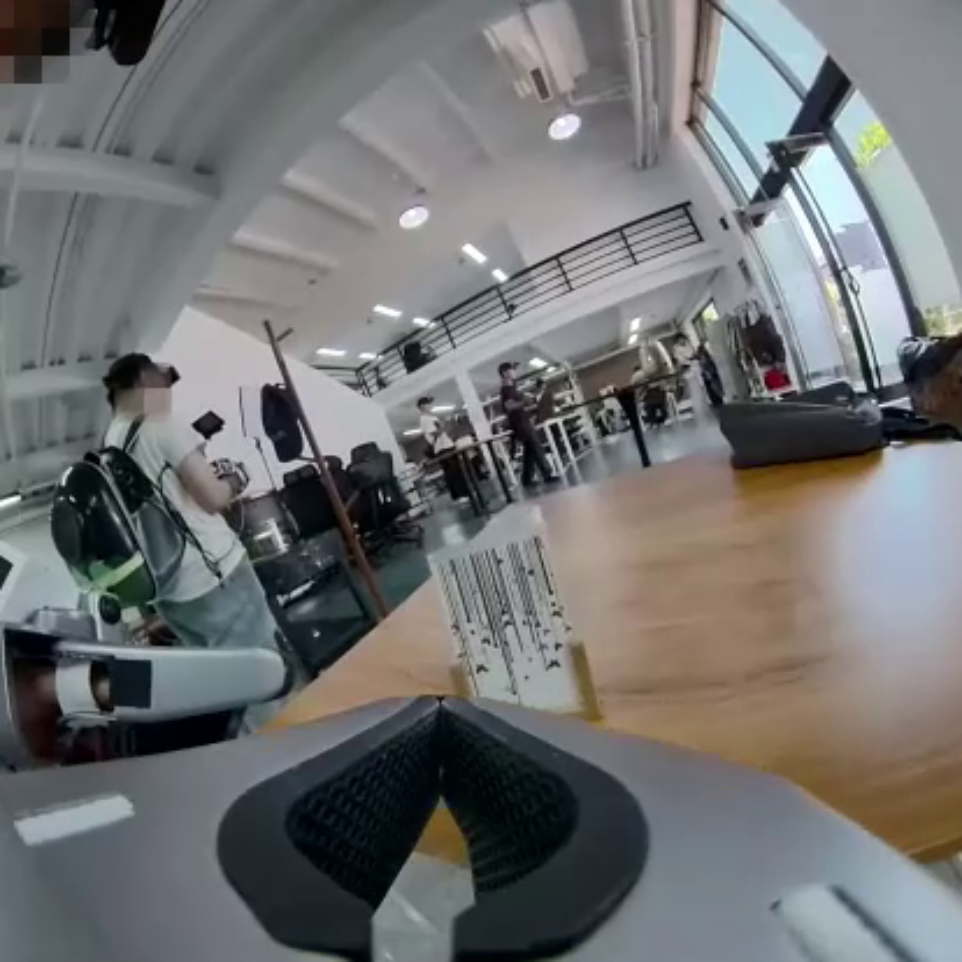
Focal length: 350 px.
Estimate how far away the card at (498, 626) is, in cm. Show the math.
Actual size ≈ 8.7 cm
Endpoints: (450, 640), (562, 608)
Size in the image = √((562 - 450)² + (640 - 608)²) = 116 px
Distance from the camera = focal length · actual size / size in the image = 350 · 8.7 / 116 = 26.2 cm
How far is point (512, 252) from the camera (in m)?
5.247
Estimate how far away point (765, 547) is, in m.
0.317
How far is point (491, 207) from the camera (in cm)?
454.0
